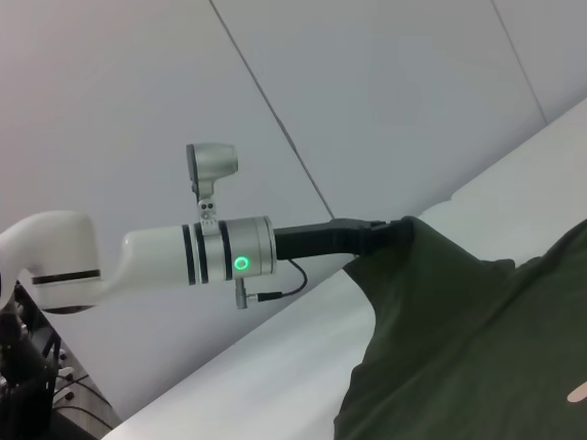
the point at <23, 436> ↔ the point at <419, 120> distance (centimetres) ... 141
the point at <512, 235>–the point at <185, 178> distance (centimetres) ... 43
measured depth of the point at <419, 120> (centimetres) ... 94
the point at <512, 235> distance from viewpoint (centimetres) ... 69
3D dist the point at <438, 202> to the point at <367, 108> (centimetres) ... 18
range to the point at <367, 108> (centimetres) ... 91
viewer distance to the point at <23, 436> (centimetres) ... 171
